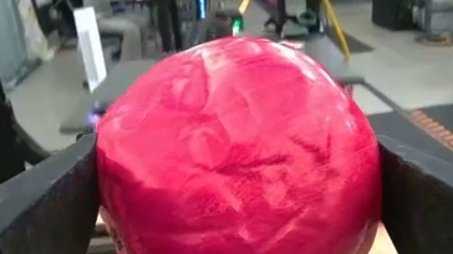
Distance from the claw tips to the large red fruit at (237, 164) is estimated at three centimetres.
